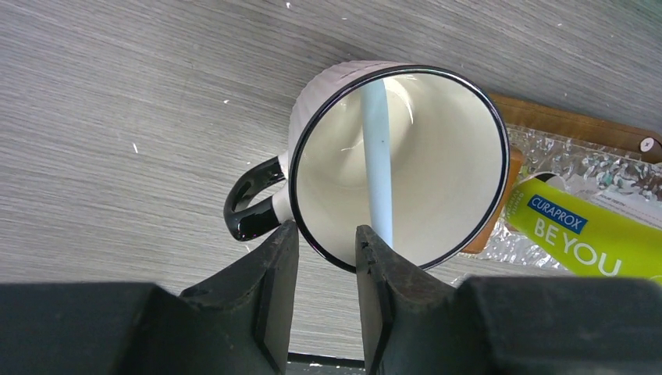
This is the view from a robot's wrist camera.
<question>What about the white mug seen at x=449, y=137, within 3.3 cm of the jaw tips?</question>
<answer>nope</answer>
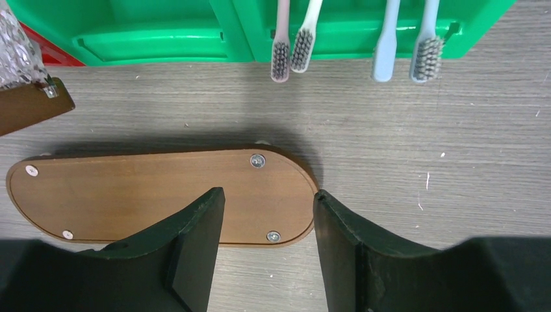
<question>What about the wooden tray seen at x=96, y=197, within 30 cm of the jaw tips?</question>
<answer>yep</answer>
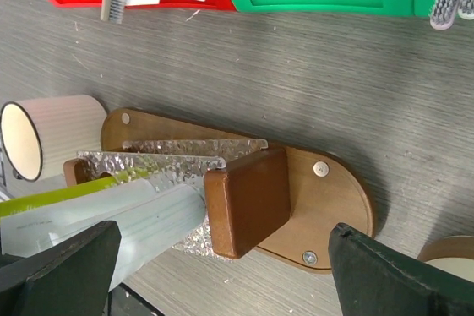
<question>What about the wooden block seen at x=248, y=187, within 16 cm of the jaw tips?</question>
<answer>yep</answer>
